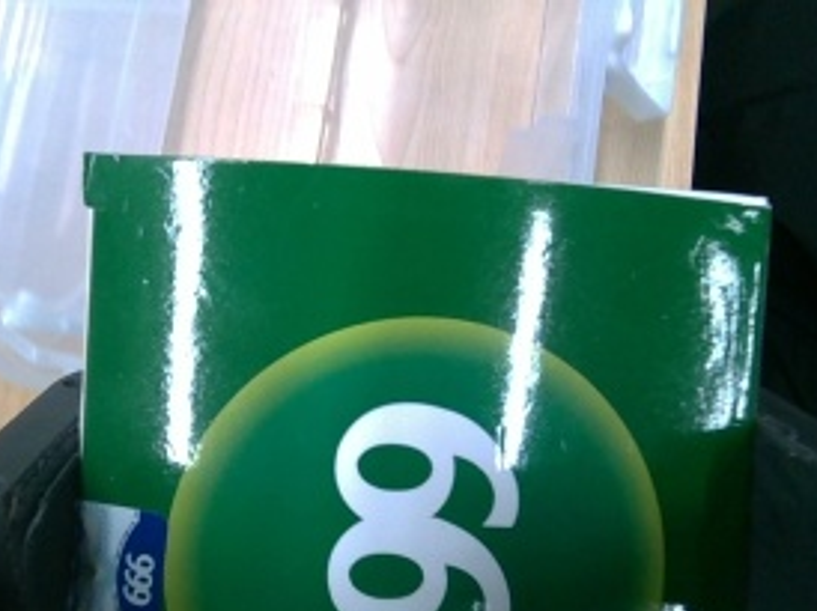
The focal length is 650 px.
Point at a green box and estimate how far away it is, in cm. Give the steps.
Location: (424, 365)
Edge pixels: (84, 433), (746, 448)
Size in pixels = √((746 − 84)² + (448 − 433)²) = 662 px
Real size ≈ 7.7 cm
Distance = focal length × real size ÷ size in pixels = 650 × 7.7 ÷ 662 = 7.6 cm
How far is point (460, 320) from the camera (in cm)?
7.3
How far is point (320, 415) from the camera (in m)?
0.073
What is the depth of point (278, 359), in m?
0.073
